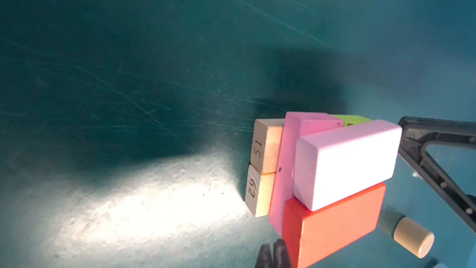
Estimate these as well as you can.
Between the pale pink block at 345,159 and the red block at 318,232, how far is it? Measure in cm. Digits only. 3.4
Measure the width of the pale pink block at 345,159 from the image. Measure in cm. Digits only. 3.1
